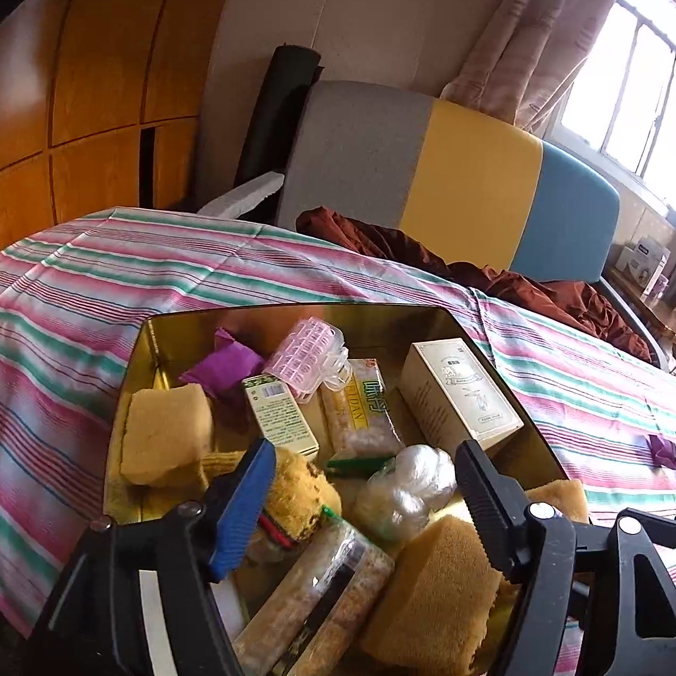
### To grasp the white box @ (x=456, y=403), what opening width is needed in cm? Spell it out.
Seven centimetres.

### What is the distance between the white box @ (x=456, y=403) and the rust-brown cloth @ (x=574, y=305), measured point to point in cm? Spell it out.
Fifty-nine centimetres.

